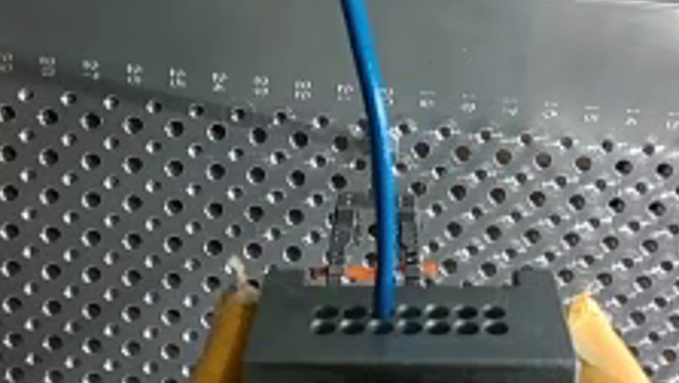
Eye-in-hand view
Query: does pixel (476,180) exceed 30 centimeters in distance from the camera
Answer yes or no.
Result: Yes.
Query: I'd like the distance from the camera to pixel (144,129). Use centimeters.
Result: Roughly 45.0 centimeters.
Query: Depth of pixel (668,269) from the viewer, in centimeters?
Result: Roughly 46.0 centimeters.
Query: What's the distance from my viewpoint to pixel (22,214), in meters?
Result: Roughly 0.466 meters.
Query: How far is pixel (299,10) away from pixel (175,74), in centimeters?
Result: Roughly 6.7 centimeters.
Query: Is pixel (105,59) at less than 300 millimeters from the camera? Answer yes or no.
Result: No.
